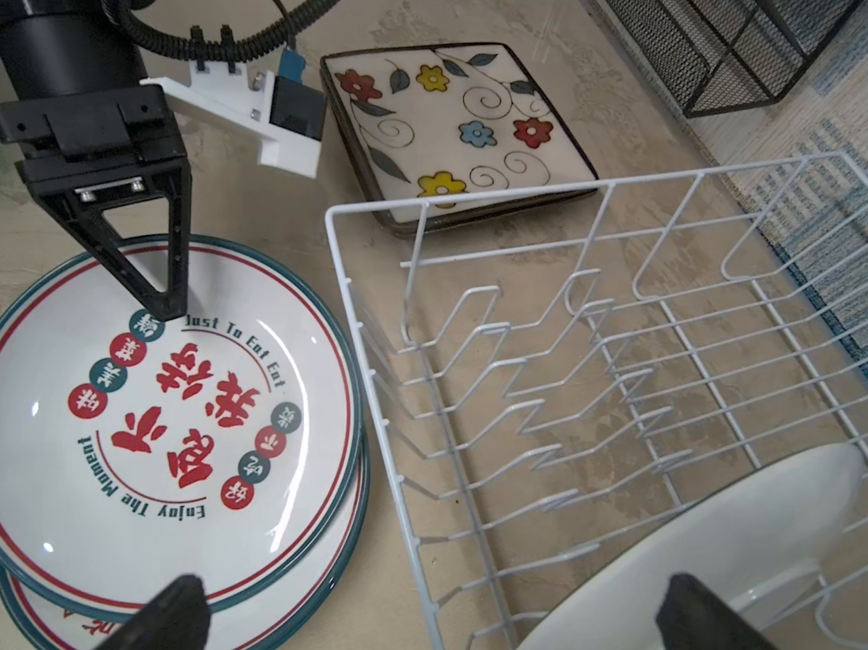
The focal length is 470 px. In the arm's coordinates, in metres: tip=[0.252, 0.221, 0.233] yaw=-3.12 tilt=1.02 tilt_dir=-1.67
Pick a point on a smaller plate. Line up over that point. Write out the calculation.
Smaller plate: at (255, 626)
Going straight down, the gripper lands at: (354, 630)
Error right in the image ≈ -0.054 m
Error up in the image ≈ 0.001 m
Image right, in the arm's axes = (cos(yaw), sin(yaw)) = (cos(-3.12), sin(-3.12)) = (-1.000, -0.022)
Image up, in the arm's axes = (-sin(yaw), cos(yaw)) = (0.022, -1.000)
Move = error right × image right + error up × image up = -0.054 × (-1.000, -0.022) + 0.001 × (0.022, -1.000) = (0.054, 0.000) m
Target = tip + move = (0.252, 0.221) + (0.054, 0.000) = (0.306, 0.221) m
Distance to move = √(0.054² + 0.000²) = 0.054 m
Lined up to begin with (within 0.02 m)? 0.054 ≥ 0.02, so no
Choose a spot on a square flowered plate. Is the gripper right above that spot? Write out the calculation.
Square flowered plate: at (449, 121)
Going straight down, the gripper lands at: (354, 630)
Error right in the image ≈ 0.055 m
Error up in the image ≈ 0.399 m
Image right, in the arm's axes = (cos(yaw), sin(yaw)) = (cos(-3.12), sin(-3.12)) = (-1.000, -0.022)
Image up, in the arm's axes = (-sin(yaw), cos(yaw)) = (0.022, -1.000)
Move = error right × image right + error up × image up = 0.055 × (-1.000, -0.022) + 0.399 × (0.022, -1.000) = (-0.046, -0.400) m
Target = tip + move = (0.252, 0.221) + (-0.046, -0.400) = (0.206, -0.179) m
Distance to move = √((-0.046)² + (-0.400)²) = 0.403 m
Lined up (within 0.02 m)? 0.403 ≥ 0.02, so no
